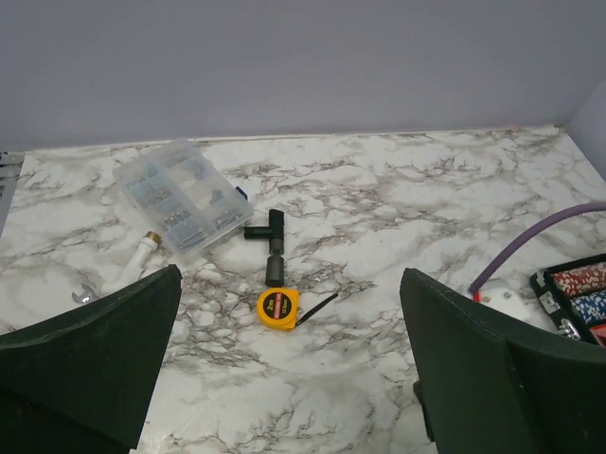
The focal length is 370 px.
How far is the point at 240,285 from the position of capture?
0.546 meters

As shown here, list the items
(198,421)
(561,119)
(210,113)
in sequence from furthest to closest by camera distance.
1. (561,119)
2. (210,113)
3. (198,421)

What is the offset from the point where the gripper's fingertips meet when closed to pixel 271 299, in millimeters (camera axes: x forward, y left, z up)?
(368, 41, -76)

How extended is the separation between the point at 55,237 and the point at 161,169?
187 mm

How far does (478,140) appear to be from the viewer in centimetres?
78.6

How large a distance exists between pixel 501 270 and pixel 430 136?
1.038 ft

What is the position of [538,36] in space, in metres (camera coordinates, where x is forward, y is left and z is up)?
(0.641, -0.407, 0.341)

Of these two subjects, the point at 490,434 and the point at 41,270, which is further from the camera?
the point at 41,270

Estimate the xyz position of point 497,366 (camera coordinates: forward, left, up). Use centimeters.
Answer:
(7.5, -3.9, -2.8)

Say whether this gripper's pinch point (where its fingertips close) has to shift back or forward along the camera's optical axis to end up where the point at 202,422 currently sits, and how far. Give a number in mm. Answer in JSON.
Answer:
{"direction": "forward", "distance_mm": 294}

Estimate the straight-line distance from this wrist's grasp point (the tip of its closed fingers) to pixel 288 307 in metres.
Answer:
0.375

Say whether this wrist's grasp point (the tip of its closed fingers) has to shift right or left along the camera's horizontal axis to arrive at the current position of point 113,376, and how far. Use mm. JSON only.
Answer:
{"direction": "left", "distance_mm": 46}

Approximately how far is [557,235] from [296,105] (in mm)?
529

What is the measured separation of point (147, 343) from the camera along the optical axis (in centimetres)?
12.0

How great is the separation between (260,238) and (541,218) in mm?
523

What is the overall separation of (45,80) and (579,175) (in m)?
0.988

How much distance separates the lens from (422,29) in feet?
1.944

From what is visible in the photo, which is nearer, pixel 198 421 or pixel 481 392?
pixel 481 392

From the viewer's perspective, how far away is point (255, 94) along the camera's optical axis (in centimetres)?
64.1

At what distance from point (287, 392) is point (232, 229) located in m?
0.244

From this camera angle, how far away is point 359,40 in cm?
58.9

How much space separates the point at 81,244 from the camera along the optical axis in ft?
1.817

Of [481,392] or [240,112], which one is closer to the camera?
[481,392]

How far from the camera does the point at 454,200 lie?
0.685 meters

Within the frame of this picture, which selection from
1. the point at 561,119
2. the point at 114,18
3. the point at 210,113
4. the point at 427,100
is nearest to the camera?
the point at 114,18

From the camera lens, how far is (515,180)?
0.731 metres

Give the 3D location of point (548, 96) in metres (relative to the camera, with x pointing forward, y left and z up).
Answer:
(0.775, -0.514, 0.285)
